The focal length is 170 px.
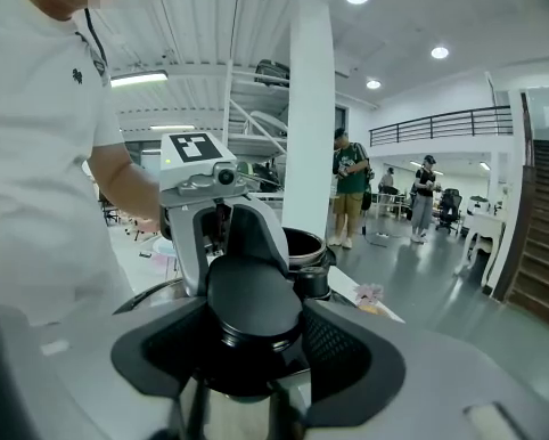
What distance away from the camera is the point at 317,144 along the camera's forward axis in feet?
3.448

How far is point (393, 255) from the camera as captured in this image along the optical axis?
2275 millimetres

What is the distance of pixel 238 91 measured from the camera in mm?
1203

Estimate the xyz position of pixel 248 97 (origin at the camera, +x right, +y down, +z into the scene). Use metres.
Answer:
(-0.209, -1.082, 1.317)

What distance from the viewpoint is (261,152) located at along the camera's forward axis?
1847mm

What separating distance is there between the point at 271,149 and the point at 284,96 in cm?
52.1

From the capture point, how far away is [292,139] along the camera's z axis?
1.109m

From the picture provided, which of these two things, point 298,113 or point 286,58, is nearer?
point 298,113

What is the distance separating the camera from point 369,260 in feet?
7.072

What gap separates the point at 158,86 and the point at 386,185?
618.5 centimetres

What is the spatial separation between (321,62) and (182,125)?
459.9 centimetres

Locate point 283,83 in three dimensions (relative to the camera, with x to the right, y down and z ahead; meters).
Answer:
(0.085, -1.053, 1.131)

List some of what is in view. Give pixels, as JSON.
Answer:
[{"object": "pot", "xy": [304, 246]}]

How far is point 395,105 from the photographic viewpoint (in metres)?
5.353

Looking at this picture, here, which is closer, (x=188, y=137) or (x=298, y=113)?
(x=188, y=137)

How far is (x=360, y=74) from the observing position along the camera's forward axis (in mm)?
4652

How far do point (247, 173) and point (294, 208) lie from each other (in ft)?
1.478

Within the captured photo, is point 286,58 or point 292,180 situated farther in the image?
point 286,58
